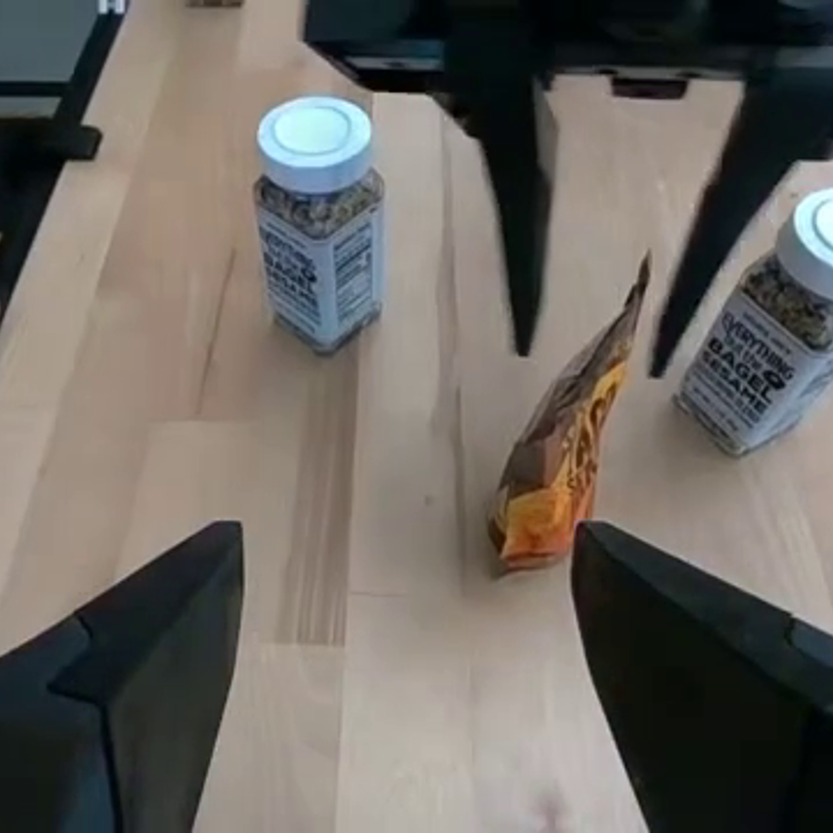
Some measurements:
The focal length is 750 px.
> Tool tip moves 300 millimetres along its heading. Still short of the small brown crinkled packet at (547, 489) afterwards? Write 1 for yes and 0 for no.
0
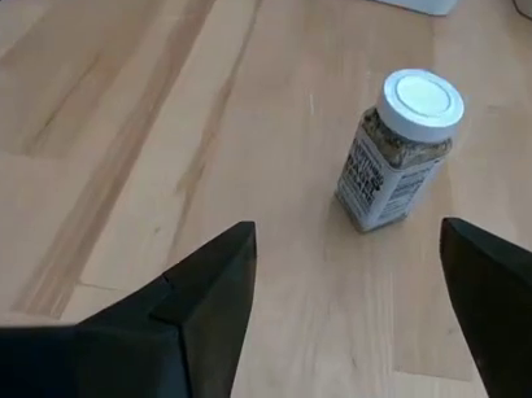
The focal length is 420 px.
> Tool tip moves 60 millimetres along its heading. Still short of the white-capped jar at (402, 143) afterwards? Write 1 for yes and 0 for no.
1
